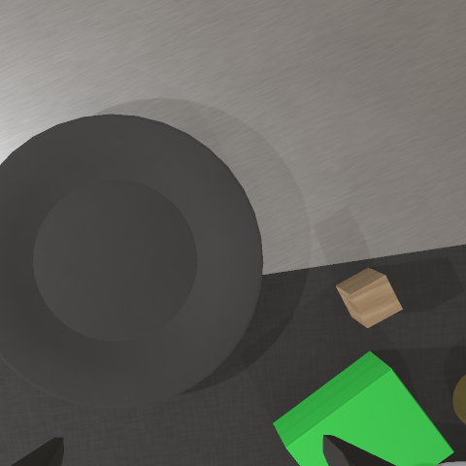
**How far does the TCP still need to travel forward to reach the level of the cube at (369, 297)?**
28.1 cm

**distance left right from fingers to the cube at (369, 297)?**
right: 15.7 cm

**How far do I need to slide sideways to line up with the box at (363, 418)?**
right: 15.3 cm

